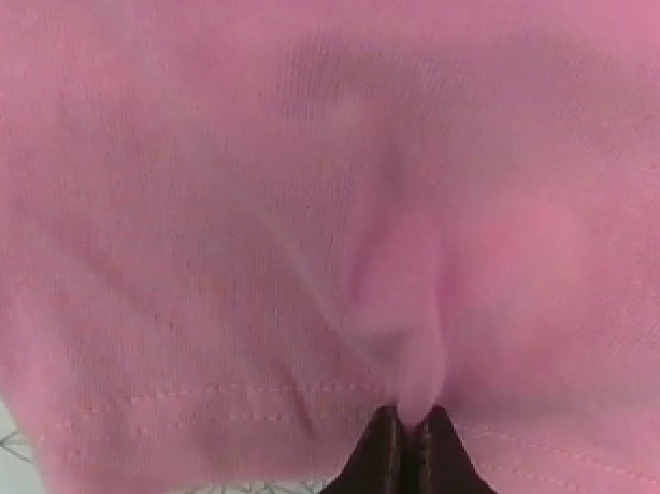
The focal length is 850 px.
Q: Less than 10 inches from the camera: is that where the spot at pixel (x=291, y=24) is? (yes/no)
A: yes
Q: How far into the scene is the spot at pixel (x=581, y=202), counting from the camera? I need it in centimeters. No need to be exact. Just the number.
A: 13
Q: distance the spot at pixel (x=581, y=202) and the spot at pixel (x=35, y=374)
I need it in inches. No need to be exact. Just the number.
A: 4
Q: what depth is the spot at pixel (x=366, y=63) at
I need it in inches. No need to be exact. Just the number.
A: 5
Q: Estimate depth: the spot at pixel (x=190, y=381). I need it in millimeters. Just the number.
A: 146
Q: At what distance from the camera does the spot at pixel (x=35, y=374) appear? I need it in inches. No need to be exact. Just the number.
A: 6
